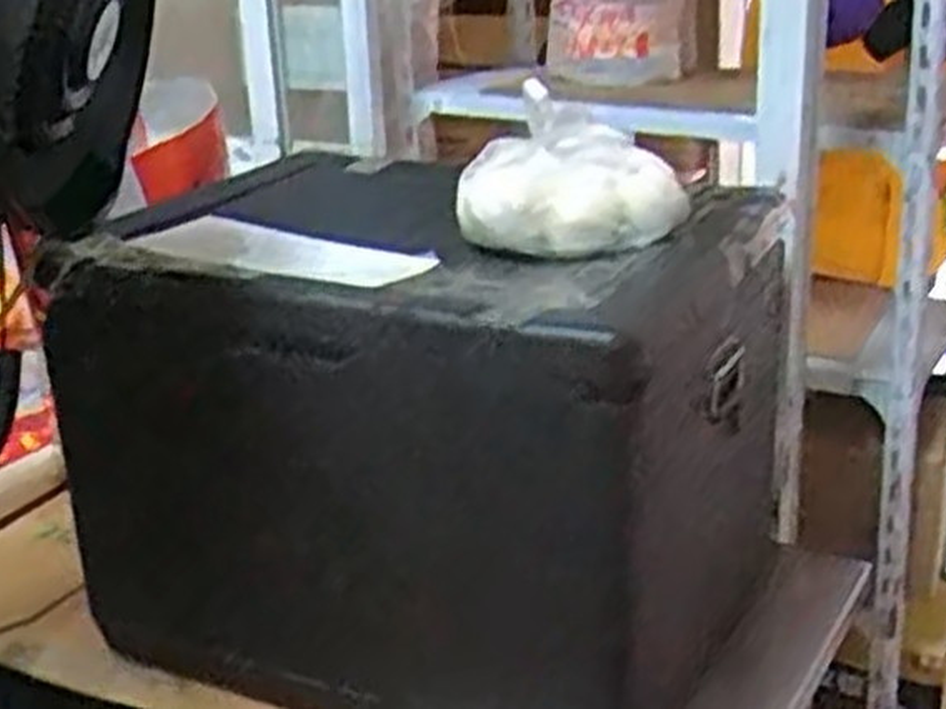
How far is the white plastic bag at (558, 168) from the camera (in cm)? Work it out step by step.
Edges: (487, 143), (653, 243)
Real size ~ 19.5 cm
Size in pixels = sqrt((653 - 487)**2 + (243 - 143)**2) = 194 px
Focal length ~ 1260 px
Depth = focal length * real size / size in pixels = 1260 * 19.5 / 194 = 126.6 cm
